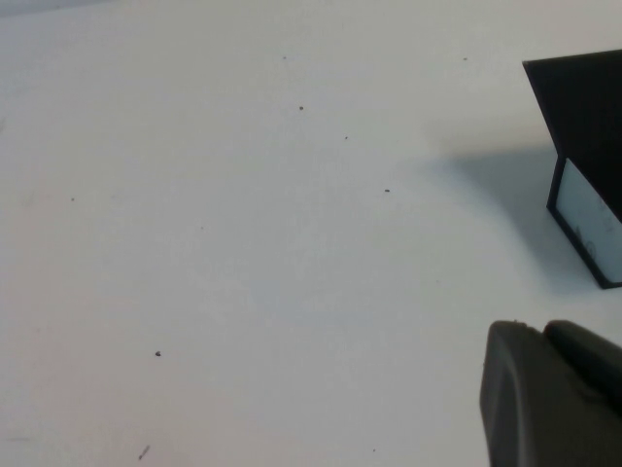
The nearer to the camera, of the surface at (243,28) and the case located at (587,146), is the case located at (587,146).
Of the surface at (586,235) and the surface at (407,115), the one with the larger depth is the surface at (407,115).
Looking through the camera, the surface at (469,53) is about 21.5 inches away.
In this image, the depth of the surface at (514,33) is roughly 22.1 inches.
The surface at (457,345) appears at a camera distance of 12.1 inches.
